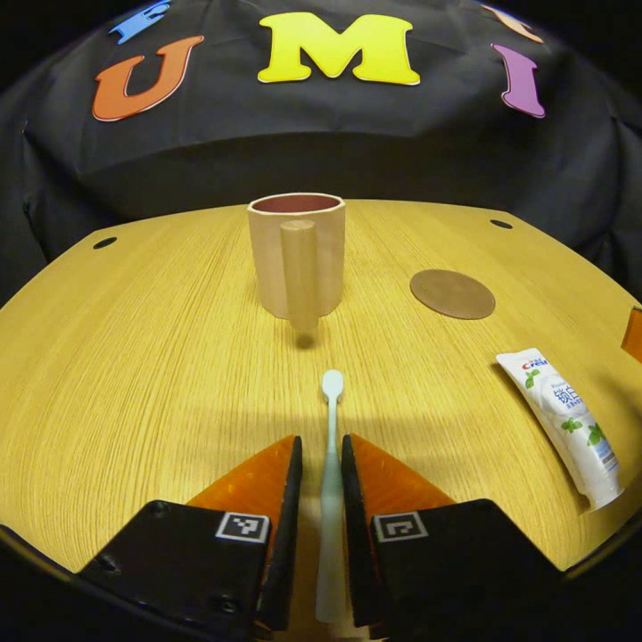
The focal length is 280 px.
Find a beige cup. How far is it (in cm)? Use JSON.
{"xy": [298, 248], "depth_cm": 16.0}
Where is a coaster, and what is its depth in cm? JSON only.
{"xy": [445, 288], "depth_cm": 26.1}
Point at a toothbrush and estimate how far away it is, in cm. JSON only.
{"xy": [330, 496], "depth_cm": 10.9}
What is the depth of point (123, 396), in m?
0.16
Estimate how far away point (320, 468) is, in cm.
13.4
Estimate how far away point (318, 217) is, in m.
0.17
